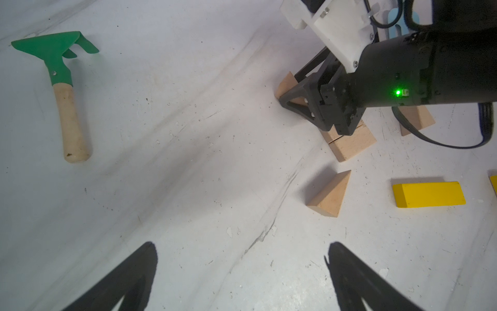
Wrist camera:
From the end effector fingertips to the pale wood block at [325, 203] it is 5.6 inches.
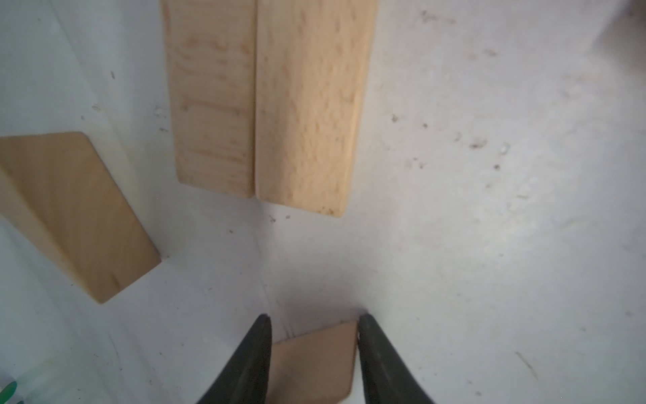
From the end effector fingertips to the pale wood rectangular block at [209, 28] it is 4.0 inches.
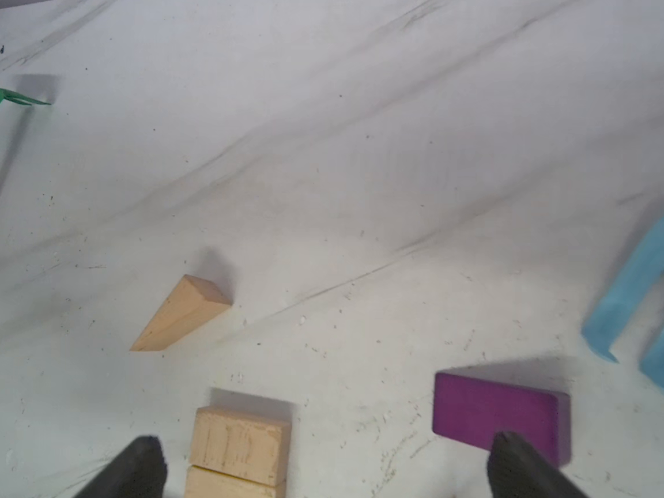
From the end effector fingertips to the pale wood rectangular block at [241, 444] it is 6.1 inches.
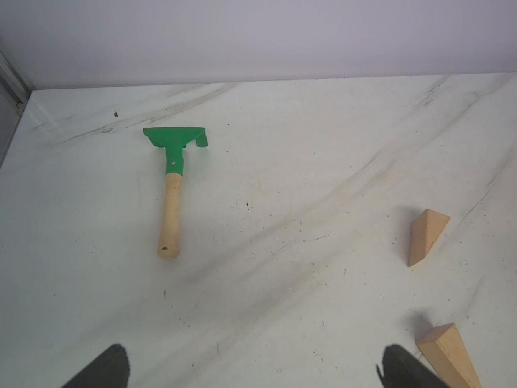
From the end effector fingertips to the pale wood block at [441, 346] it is 8.3 inches.
